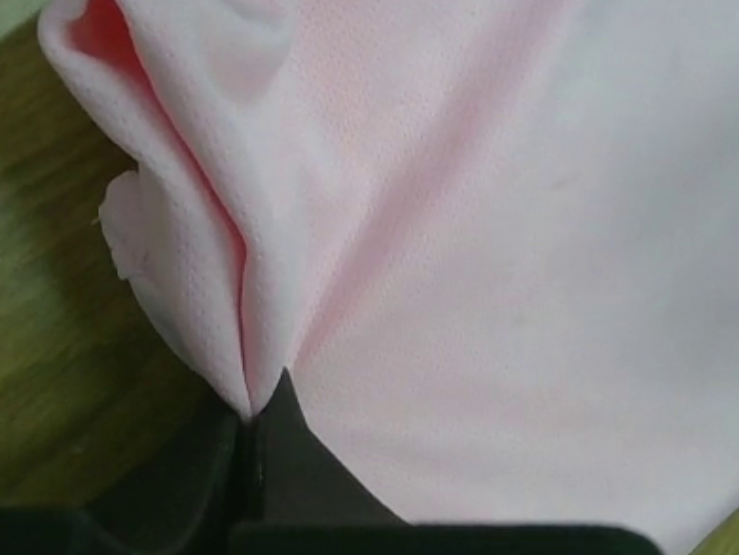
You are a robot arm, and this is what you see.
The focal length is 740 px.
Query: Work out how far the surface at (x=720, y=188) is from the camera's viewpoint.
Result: 230 mm
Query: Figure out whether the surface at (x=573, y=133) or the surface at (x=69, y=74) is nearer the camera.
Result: The surface at (x=69, y=74)
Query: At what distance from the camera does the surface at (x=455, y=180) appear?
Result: 162 mm
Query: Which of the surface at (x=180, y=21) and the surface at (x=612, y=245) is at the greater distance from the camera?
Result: The surface at (x=612, y=245)
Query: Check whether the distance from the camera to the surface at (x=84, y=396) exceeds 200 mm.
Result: No
